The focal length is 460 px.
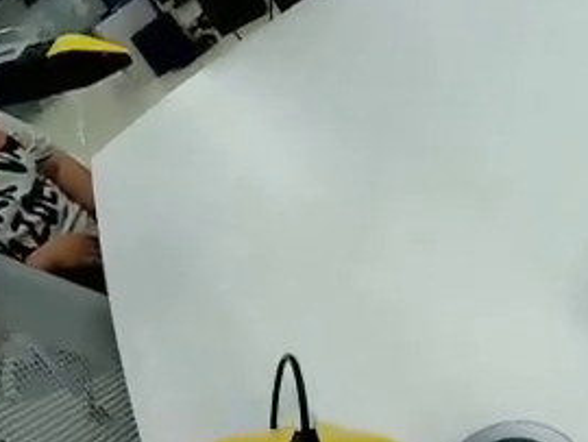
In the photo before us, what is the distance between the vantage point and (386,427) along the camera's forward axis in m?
0.136

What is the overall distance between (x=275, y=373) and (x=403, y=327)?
5.3 cm

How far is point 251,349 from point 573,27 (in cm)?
26.4

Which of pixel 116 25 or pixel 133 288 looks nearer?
pixel 133 288

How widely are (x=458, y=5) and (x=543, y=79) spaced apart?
0.147 meters

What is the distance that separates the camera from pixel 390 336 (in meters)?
0.160

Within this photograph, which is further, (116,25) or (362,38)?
(116,25)

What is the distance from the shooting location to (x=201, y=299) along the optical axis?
22.7cm

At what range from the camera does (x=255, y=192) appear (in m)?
0.271

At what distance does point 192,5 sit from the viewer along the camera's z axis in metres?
3.694

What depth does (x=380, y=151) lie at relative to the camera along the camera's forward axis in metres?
0.240

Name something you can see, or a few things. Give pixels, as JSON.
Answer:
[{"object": "ring", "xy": [286, 397]}]

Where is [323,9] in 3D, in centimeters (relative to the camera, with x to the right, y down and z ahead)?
(3.3, -23.3, 47.3)

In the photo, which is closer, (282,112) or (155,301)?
(155,301)

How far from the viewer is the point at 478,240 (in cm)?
16.9

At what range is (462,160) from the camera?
20.4cm

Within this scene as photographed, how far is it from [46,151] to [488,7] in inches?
35.17

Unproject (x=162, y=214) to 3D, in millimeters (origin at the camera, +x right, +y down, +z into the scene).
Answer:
(-91, -4, 311)
